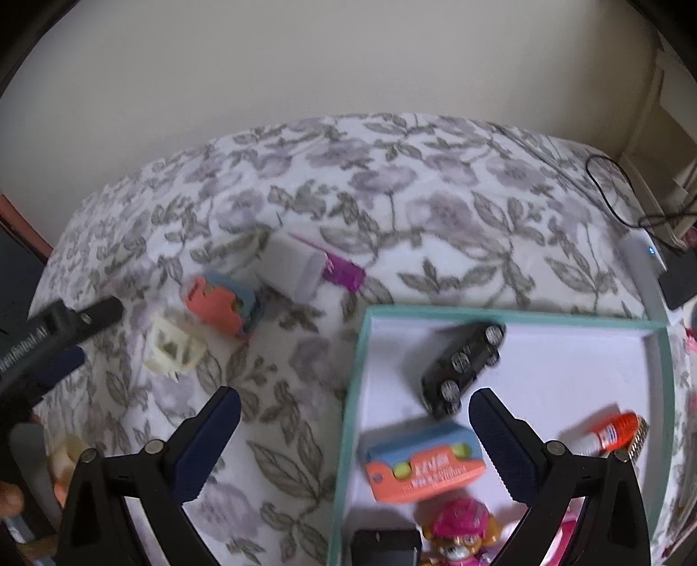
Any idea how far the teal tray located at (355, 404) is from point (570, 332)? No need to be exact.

approx 17 cm

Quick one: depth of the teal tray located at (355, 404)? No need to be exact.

Its depth is about 15 cm.

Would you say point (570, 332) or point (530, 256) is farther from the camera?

Point (530, 256) is deeper.

